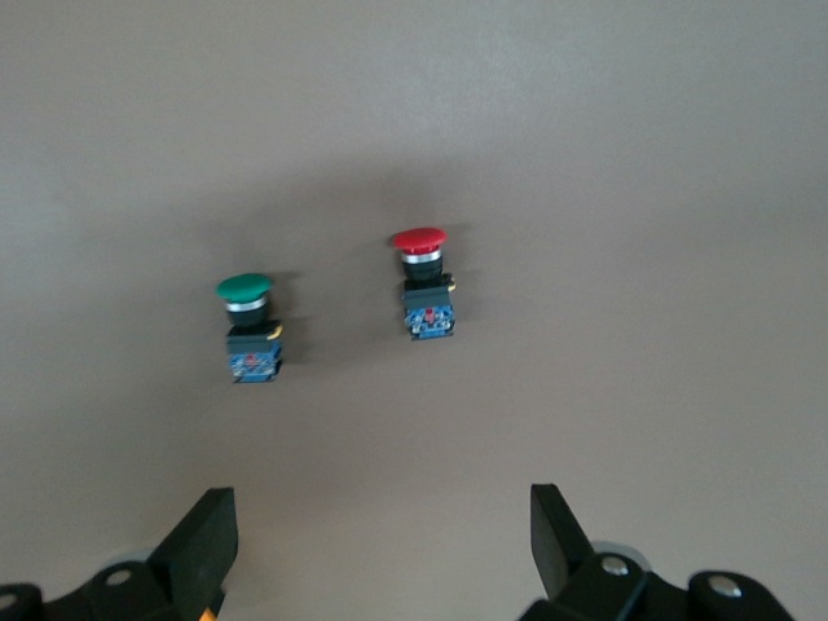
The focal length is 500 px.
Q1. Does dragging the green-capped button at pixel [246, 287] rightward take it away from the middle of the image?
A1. No

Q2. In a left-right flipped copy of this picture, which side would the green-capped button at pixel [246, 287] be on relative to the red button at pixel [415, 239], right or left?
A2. Right

